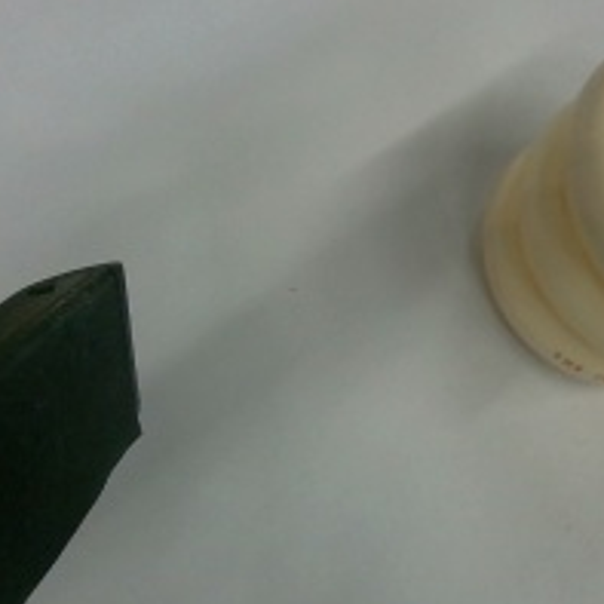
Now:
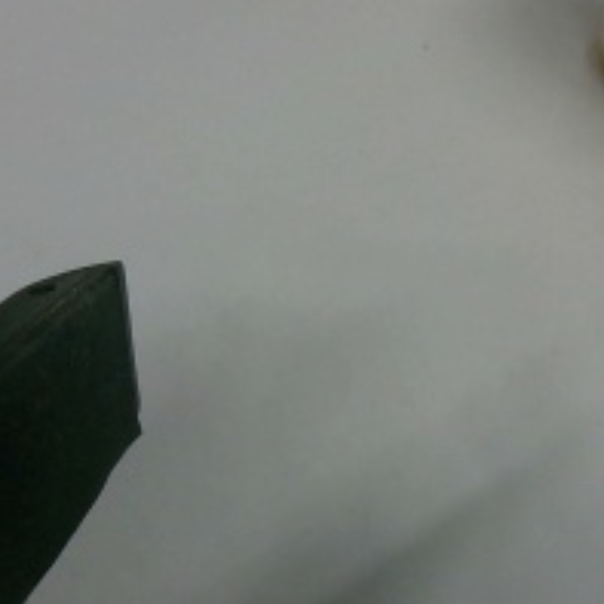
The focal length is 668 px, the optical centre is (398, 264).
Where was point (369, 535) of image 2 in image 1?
out of view
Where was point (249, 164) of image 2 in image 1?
[128, 524]
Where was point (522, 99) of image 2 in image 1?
[400, 341]
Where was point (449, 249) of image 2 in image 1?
[325, 577]
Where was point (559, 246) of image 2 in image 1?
[428, 540]
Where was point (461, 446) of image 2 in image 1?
out of view
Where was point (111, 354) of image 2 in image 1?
on the gripper
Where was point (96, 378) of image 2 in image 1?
on the gripper
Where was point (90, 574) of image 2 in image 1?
out of view
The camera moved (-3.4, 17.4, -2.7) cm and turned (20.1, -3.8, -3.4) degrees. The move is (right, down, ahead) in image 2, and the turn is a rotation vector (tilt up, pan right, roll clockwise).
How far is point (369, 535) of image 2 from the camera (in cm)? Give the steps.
Match in image 1: out of view, so can't triangulate
Depth by eye ≈ 14.4 cm
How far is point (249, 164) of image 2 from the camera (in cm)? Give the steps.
Match in image 1: (128, 524)
Lens distortion: small
Corrected for the turn = (128, 524) rotated by (-20.1, 3.8, 3.4) degrees = (98, 817)
Disparity in y = 817 - 164 = 653 px
Pixels from centre = 817 - 264 = 553 px
Depth = (focal length * move down - pixels from centre * move ahead) / disparity = (668 * 17.4 - 553 * (-2.7)) / 653 = (11623.2 - (-1493.1)) / 653 = 13116.3 / 653 = 20.1 cm
